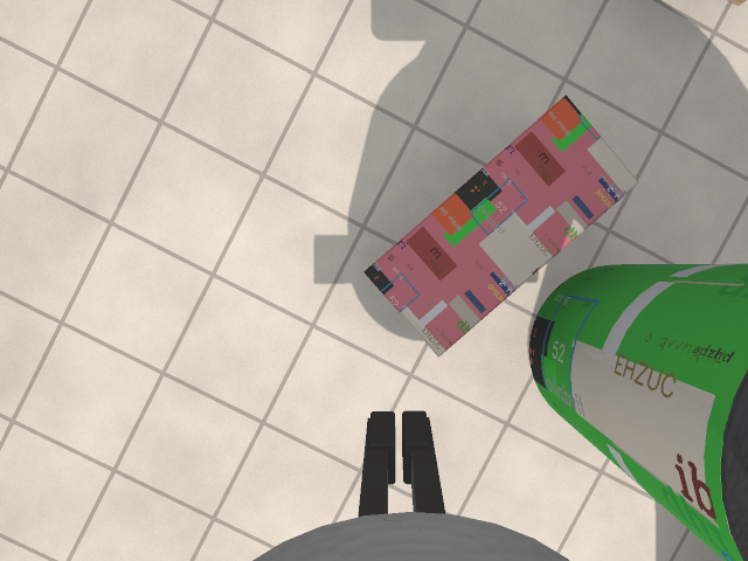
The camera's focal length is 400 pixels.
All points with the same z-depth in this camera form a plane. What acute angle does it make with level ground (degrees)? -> 3°
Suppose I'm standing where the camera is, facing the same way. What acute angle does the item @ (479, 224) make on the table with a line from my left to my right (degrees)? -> 41°
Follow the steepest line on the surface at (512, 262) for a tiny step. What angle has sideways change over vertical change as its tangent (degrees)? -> 90°
